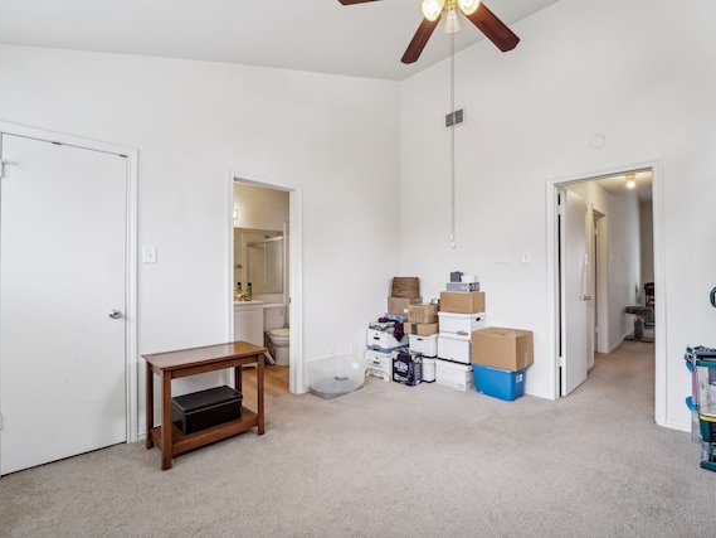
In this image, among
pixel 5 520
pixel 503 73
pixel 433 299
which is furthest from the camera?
pixel 433 299

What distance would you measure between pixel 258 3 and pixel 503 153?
8.18 feet

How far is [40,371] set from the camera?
7.78 ft

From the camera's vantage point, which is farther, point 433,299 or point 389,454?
point 433,299

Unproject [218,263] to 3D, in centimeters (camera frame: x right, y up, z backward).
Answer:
(-113, 4, -310)

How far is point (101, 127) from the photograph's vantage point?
8.51 ft

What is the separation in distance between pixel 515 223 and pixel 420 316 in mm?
1334

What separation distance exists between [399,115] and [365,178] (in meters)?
1.07

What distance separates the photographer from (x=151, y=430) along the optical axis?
2.61m

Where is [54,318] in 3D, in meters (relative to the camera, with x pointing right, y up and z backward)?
(-1.87, -0.30, -2.41)

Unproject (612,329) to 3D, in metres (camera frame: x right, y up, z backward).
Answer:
(3.76, -0.89, -5.38)

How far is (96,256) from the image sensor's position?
255 cm

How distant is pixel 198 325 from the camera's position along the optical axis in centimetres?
300

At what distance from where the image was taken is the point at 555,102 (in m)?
3.31

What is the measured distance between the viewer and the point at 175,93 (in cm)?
290

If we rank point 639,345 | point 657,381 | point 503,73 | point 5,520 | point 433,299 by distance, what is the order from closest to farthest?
point 5,520
point 657,381
point 503,73
point 433,299
point 639,345

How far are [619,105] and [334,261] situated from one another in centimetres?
286

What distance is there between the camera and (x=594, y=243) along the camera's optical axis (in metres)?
5.03

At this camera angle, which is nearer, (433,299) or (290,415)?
(290,415)

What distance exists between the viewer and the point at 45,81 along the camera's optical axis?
2397 mm

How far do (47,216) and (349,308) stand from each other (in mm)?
2619

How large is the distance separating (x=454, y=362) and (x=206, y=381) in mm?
2306

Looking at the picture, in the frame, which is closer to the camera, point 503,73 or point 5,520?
point 5,520
